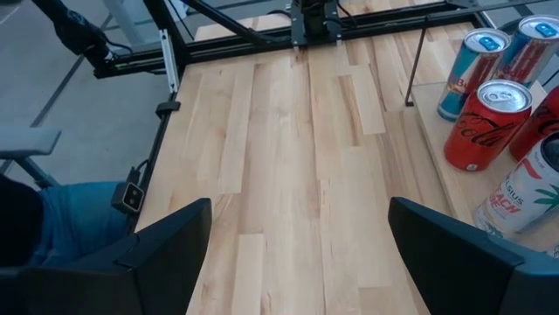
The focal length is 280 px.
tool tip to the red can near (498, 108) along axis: 8.6 in.
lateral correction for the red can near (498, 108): Right 9.4 in.
